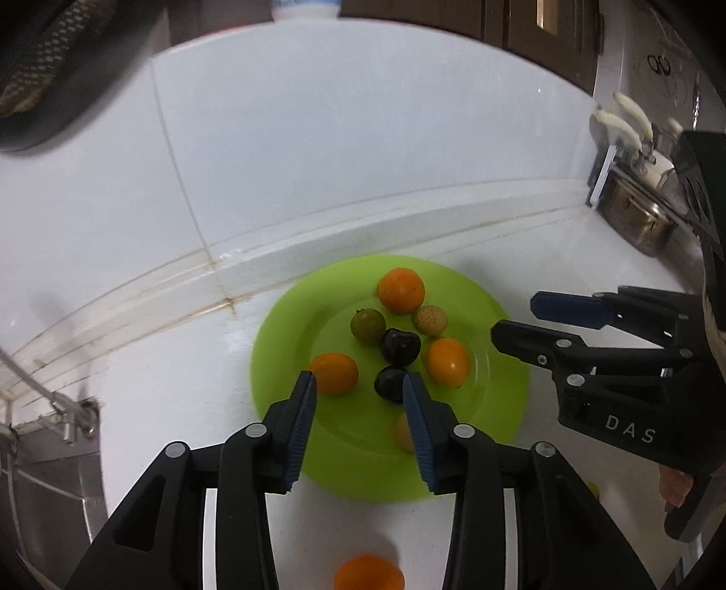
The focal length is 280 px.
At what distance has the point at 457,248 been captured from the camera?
314 mm

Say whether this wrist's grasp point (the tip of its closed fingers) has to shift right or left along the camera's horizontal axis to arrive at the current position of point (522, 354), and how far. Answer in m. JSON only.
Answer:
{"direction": "right", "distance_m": 0.080}

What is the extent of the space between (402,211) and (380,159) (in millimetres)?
66

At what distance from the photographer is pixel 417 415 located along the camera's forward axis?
0.094 meters

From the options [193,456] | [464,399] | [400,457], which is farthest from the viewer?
[464,399]

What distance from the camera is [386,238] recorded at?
0.969ft

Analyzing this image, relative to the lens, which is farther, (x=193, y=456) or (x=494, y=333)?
(x=494, y=333)

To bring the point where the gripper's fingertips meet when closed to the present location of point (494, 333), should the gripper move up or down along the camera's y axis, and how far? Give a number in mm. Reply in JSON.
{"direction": "up", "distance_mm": 21}

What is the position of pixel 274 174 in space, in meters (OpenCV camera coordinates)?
(-0.072, -0.112, 0.208)

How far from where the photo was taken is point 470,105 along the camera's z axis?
220 mm

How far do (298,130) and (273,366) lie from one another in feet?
0.612

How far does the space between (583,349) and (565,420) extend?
32mm

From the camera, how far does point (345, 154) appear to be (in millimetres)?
220

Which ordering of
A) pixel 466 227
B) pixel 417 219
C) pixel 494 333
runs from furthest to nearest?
pixel 466 227, pixel 417 219, pixel 494 333

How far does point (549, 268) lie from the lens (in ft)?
0.973

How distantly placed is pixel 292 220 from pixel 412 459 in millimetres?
223

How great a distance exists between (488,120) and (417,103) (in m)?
0.104

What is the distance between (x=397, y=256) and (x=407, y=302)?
66 millimetres

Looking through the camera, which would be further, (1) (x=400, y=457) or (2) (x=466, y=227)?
(2) (x=466, y=227)

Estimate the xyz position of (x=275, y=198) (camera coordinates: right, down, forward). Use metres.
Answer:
(-0.074, -0.096, 0.225)

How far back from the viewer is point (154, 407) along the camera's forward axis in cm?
18.6

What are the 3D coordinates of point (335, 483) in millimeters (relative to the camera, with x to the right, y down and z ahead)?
(-15, 106, 145)

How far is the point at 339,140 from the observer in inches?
8.20

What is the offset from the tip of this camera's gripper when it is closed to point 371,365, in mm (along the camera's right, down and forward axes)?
(9, 10, 83)

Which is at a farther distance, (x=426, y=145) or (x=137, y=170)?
(x=426, y=145)

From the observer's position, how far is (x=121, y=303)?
206 millimetres

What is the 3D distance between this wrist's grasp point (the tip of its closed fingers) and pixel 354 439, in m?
0.069
